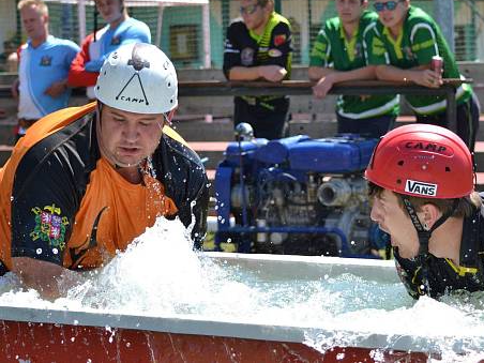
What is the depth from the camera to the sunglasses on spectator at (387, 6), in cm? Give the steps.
Edge pixels: (373, 4), (401, 2)
Actual size across the view ≈ 19.9 cm
Apparent size = √((401 - 373)² + (4 - 2)²) = 28 px
Focal length ≈ 2080 px
Depth = focal length × actual size / apparent size = 2080 × 19.9 / 28 = 1478.3 cm
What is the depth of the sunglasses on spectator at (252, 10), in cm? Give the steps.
Edge pixels: (239, 11), (264, 6)
Actual size across the view ≈ 19.5 cm
Apparent size = √((264 - 239)² + (11 - 6)²) = 25 px
Depth = focal length × actual size / apparent size = 2080 × 19.5 / 25 = 1622.4 cm
